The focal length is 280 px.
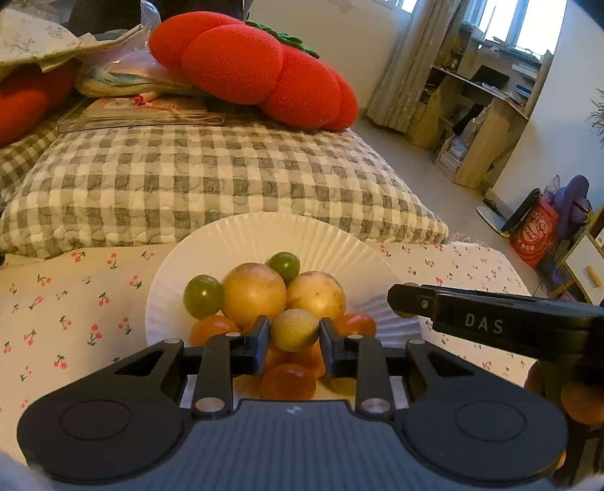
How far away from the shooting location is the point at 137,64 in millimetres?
334

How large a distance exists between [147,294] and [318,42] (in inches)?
88.44

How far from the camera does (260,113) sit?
39.7 centimetres

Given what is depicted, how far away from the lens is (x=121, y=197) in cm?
22.9

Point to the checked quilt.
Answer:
(211, 178)

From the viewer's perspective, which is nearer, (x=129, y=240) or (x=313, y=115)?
(x=129, y=240)

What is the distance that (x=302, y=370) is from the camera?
0.167m

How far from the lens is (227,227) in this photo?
0.802ft

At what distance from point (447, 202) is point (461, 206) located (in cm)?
12.3

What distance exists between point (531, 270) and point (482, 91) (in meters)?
1.243

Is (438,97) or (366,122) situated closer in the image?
(438,97)

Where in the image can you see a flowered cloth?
(42, 42)

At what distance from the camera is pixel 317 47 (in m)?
1.705

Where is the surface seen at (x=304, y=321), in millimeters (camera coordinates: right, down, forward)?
(6, 33, 146)

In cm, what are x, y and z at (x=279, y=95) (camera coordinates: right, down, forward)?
(-1.6, -20.8, 31.6)

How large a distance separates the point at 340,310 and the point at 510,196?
194.7 cm

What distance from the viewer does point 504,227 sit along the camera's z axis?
1.268 m

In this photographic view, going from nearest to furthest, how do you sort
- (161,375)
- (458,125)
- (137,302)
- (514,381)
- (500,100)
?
(161,375), (137,302), (514,381), (500,100), (458,125)

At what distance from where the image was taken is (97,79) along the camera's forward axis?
30.9cm
